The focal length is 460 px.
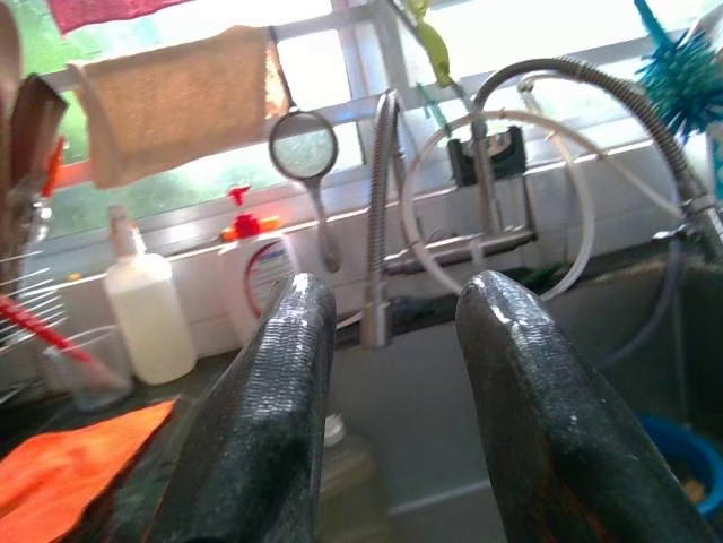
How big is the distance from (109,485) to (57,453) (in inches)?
3.46

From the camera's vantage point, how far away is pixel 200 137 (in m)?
0.52

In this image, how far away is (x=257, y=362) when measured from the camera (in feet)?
0.21

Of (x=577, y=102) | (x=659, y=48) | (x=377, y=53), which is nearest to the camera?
(x=659, y=48)

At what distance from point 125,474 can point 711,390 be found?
1.976 feet

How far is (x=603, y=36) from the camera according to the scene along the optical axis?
1.882ft

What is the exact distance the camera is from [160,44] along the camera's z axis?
49.8 cm

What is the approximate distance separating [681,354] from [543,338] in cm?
59.4

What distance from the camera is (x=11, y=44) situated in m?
0.43

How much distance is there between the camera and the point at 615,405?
0.199 feet

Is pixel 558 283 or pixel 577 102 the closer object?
pixel 558 283

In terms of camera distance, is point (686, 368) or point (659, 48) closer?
point (659, 48)

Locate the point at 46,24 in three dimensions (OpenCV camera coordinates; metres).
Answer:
(-0.343, -0.269, 0.487)

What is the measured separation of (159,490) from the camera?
308mm

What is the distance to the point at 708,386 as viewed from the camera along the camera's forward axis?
20.25 inches

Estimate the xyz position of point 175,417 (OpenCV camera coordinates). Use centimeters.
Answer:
(-17.3, 13.4, 41.4)

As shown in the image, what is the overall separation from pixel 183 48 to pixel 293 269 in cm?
27.6

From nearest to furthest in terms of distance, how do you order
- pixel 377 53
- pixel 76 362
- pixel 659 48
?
1. pixel 659 48
2. pixel 76 362
3. pixel 377 53

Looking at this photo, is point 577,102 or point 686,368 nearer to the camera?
point 686,368

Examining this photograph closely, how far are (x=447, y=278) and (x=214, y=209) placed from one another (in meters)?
0.33

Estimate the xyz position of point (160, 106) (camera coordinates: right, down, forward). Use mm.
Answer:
(-229, -187, 506)

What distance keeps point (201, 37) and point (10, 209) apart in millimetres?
267

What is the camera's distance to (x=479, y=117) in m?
0.49
